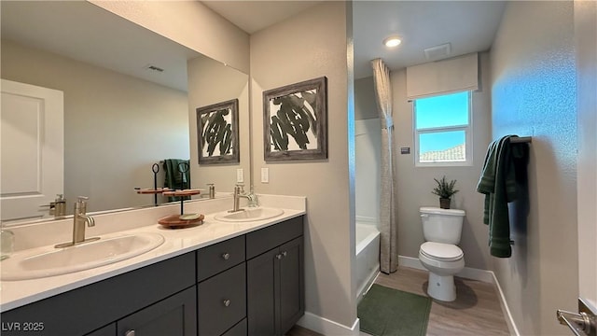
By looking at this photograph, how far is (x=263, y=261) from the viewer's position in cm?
145

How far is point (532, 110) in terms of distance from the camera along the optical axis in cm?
129

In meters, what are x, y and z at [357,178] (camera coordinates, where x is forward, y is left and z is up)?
(3.32, -0.85, -0.15)

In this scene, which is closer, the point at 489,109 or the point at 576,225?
the point at 576,225

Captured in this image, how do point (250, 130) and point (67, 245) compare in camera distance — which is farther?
point (250, 130)

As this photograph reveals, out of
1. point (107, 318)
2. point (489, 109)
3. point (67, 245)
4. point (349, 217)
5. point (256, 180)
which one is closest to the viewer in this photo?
point (107, 318)

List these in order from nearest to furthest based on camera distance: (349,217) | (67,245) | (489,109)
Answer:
(67,245)
(349,217)
(489,109)

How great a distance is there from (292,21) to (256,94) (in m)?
0.65

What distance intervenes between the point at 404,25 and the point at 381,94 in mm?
763

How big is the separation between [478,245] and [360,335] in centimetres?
179

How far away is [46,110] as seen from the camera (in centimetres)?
107

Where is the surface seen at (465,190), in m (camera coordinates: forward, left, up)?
(2.62, -1.87, -0.26)

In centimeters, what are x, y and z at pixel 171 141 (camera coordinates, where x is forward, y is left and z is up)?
(163, 89, 19)

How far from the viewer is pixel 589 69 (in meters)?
0.48

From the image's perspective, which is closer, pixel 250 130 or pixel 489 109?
pixel 250 130

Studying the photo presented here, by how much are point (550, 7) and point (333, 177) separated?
4.46ft

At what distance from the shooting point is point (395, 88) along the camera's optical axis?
9.79ft

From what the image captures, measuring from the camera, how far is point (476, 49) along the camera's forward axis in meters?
2.47

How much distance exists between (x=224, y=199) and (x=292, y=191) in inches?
22.7

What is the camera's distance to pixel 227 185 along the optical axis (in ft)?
6.61

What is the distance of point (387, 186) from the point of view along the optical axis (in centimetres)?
273

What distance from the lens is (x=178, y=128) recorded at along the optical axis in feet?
5.49

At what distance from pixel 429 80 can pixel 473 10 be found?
926 mm
